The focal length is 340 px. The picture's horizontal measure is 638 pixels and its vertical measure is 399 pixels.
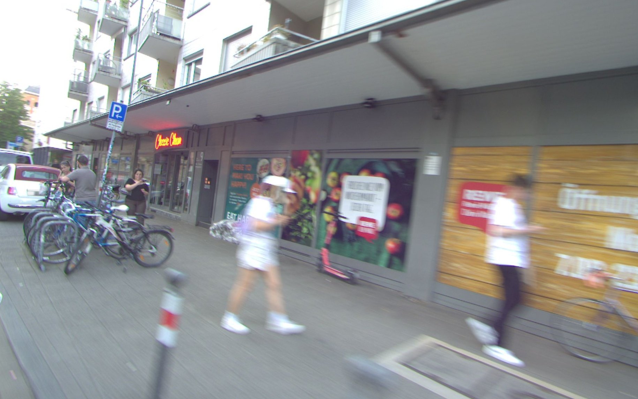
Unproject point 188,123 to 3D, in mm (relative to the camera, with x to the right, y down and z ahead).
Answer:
(-4607, -2580, 12332)

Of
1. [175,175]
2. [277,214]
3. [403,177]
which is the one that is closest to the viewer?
[277,214]

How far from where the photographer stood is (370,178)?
674 cm

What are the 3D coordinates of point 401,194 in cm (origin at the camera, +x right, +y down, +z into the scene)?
(148, -9, 618)

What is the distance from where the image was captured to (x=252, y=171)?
381 inches

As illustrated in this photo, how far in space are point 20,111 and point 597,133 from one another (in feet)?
228

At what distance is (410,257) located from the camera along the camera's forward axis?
5822 mm

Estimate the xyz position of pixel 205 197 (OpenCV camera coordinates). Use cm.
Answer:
(-394, -5, 1206)

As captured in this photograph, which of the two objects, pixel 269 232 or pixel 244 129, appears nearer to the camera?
pixel 269 232

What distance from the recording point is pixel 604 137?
422 centimetres

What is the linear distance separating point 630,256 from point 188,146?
12640mm

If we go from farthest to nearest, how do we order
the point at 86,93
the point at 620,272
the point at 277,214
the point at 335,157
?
the point at 86,93 → the point at 335,157 → the point at 620,272 → the point at 277,214

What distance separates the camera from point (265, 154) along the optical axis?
9350 mm

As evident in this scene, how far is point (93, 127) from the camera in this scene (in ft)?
58.1

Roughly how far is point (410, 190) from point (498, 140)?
157 cm

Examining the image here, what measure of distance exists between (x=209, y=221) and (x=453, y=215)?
9.00m

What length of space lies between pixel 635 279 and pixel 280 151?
713 cm

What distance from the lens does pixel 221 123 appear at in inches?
443

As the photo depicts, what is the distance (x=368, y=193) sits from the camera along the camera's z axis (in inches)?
266

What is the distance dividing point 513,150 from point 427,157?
128 cm

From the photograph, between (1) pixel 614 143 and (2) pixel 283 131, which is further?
(2) pixel 283 131

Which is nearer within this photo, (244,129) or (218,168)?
(244,129)

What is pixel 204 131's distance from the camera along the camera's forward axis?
12163 millimetres
